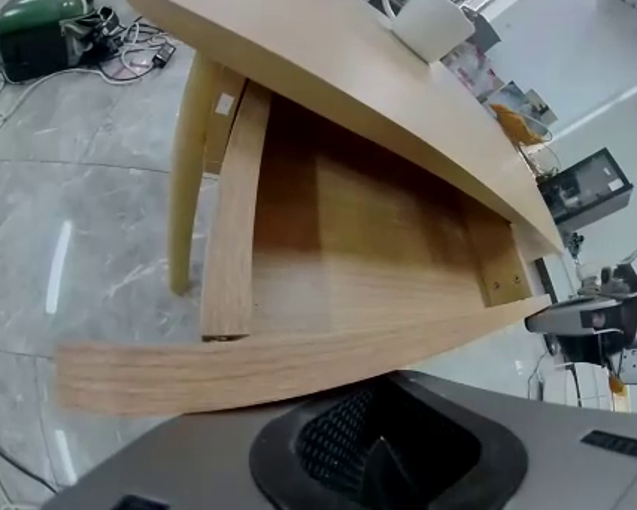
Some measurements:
Going by depth from the camera, is point column 554, row 208 the nearer one relative to point column 490, row 79? Yep
Point column 542, row 348 nearer to the lens than point column 536, row 382? Nope
I want to know how far point column 512, row 126 is from the camera. Use centimeters. 124.0 cm from the camera.
Checking: how far is point column 554, row 188 from my camera right now? Use centimeters. Close to 107.9 cm.
What's the camera's distance to point column 504, row 340? Use centimeters. About 87.6 cm from the camera.
